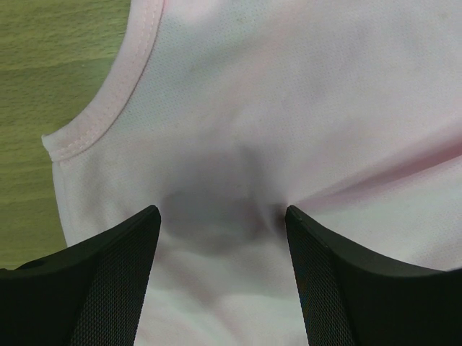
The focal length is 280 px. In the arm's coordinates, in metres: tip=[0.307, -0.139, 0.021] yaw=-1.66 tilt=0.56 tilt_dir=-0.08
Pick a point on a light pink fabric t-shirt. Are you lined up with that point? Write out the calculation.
Light pink fabric t-shirt: pixel (236, 111)
Going straight down, the gripper lands at: (221, 205)
Error right in the image ≈ 0.008 m
Error up in the image ≈ 0.051 m
Image right, in the arm's axes = (cos(yaw), sin(yaw)) = (cos(-1.66), sin(-1.66)) = (-0.089, -0.996)
Image up, in the arm's axes = (-sin(yaw), cos(yaw)) = (0.996, -0.089)
Move = error right × image right + error up × image up = 0.008 × (-0.089, -0.996) + 0.051 × (0.996, -0.089) = (0.050, -0.013) m
Target = tip + move = (0.307, -0.139) + (0.050, -0.013) = (0.357, -0.152) m
Length of the move = √(0.050² + (-0.013)²) = 0.052 m
Lined up (within 0.02 m)? 0.052 ≥ 0.02, so no
